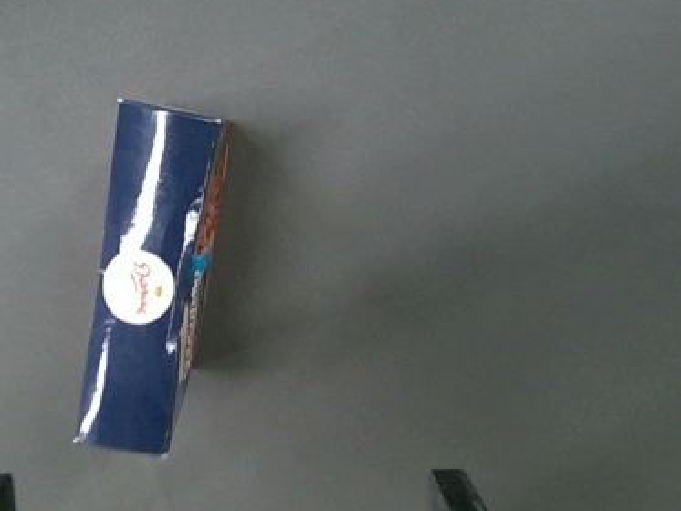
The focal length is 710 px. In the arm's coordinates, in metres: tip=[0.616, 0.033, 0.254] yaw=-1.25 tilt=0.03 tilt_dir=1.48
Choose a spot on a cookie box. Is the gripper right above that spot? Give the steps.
Cookie box: pixel (156, 274)
Where the gripper would land: (258, 271)
Error right in the image ≈ -0.036 m
Error up in the image ≈ 0.021 m
Image right, in the arm's axes = (cos(yaw), sin(yaw)) = (cos(-1.25), sin(-1.25)) = (0.315, -0.949)
Image up, in the arm's axes = (-sin(yaw), cos(yaw)) = (0.949, 0.315)
Move = error right × image right + error up × image up = -0.036 × (0.315, -0.949) + 0.021 × (0.949, 0.315) = (0.009, 0.041) m
Target = tip + move = (0.616, 0.033) + (0.009, 0.041) = (0.625, 0.074) m
Length of the move = √(0.009² + 0.041²) = 0.042 m
Lined up (within 0.02 m)? 0.042 ≥ 0.02, so no
